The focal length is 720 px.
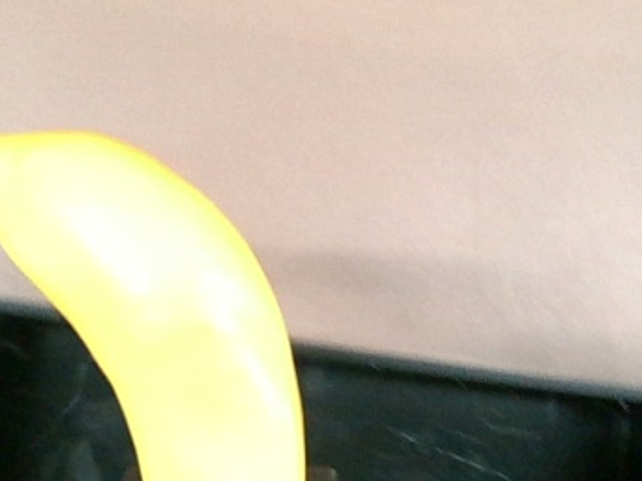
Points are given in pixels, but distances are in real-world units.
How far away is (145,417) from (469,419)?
230 mm

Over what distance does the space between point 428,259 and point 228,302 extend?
220mm

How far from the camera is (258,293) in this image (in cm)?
13.2

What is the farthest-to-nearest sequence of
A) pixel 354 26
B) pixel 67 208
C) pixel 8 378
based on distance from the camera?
1. pixel 354 26
2. pixel 8 378
3. pixel 67 208

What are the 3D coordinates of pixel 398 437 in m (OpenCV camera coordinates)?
(0.035, 0.090, 0.327)

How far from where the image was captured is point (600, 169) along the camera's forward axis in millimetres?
347

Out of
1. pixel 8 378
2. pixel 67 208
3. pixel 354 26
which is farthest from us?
pixel 354 26

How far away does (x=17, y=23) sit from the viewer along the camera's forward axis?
32.8 cm

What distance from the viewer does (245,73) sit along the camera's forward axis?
0.34m

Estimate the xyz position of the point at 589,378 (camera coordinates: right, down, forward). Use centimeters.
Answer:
(12.4, 6.4, 33.9)

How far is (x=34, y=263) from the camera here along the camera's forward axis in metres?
0.13

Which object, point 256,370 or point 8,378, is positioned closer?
point 256,370

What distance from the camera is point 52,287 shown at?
0.13 metres

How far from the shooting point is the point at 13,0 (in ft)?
1.08

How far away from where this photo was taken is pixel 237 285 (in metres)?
0.13

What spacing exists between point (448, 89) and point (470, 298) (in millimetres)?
99

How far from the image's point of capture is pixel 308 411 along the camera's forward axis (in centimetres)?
32.4

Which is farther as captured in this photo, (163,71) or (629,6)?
(629,6)

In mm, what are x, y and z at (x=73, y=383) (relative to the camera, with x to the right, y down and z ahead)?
(-113, 65, 317)

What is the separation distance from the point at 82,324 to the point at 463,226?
0.24 metres

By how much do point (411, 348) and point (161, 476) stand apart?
21.5 cm

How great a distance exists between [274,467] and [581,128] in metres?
0.27
